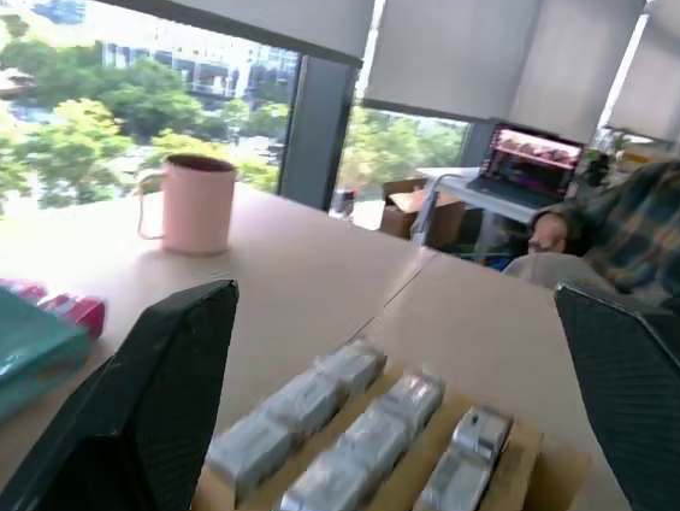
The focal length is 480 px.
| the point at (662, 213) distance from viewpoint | 96.3 centimeters |
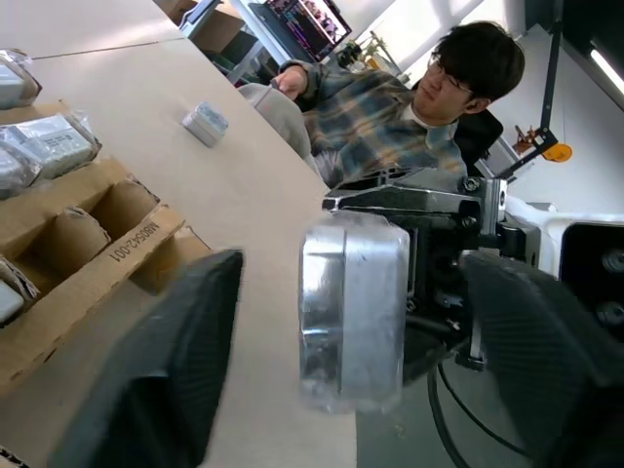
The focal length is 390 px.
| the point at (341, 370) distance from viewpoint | 8.9 centimeters |
